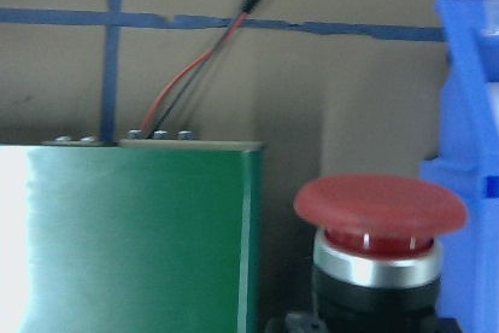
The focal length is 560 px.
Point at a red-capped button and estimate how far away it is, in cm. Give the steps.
Position in the image: (386, 216)
Edges: (299, 215), (467, 215)
Span in pixels = 467 - 299 = 168 px
Physical span ≈ 4.1 cm
Depth = focal length · physical span / span in pixels = 560 · 4.1 / 168 = 13.7 cm
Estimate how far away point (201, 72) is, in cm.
39.0
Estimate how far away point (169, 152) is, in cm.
31.9
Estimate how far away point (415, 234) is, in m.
0.128
